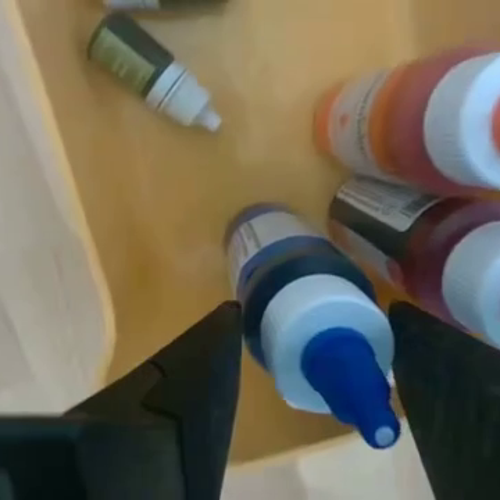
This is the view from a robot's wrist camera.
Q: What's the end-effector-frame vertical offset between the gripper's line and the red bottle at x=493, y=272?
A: 1.6 cm up
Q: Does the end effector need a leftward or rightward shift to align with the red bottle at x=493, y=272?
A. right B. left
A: A
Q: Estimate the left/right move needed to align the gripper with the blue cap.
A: 0.3 cm right
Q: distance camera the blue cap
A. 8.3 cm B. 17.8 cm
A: A
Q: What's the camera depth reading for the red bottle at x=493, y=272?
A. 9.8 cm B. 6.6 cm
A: A
